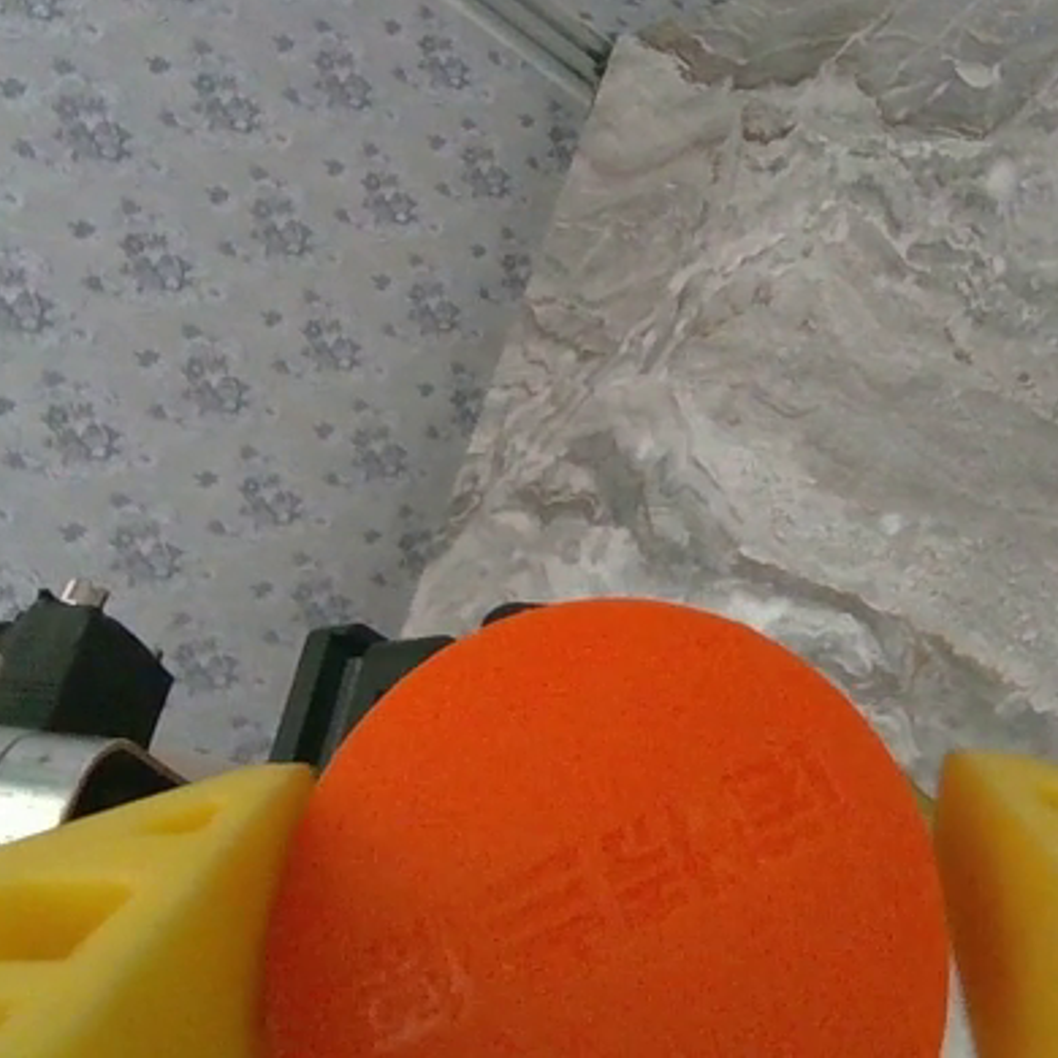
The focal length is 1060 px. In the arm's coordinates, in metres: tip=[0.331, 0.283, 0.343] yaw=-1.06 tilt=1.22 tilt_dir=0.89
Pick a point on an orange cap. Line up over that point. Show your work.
Orange cap: at (609, 834)
Spot straight below the gripper: (628, 809)
Error right in the image ≈ 0.008 m
Error up in the image ≈ -0.006 m
Image right, in the arm's axes = (cos(yaw), sin(yaw)) = (cos(-1.06), sin(-1.06)) = (0.489, -0.872)
Image up, in the arm's axes = (-sin(yaw), cos(yaw)) = (0.872, 0.489)
Move = error right × image right + error up × image up = 0.008 × (0.489, -0.872) + (-0.006) × (0.872, 0.489) = (-0.001, -0.010) m
New position = tip + move = (0.331, 0.283) + (-0.001, -0.010) = (0.330, 0.273) m
Length of the move = √((-0.001)² + (-0.010)²) = 0.010 m
Already lined up (within 0.02 m)? 0.010 < 0.02, so yes
